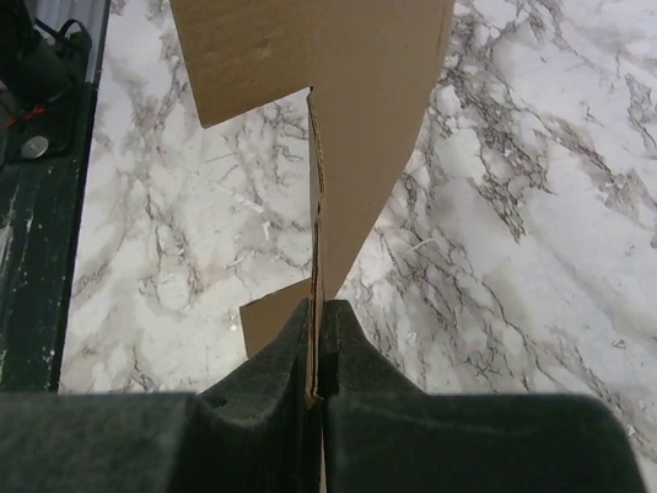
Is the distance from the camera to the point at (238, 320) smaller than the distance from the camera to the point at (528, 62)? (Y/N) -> Y
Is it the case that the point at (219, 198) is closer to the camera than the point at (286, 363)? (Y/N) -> N
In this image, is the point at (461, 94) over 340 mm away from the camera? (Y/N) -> Y
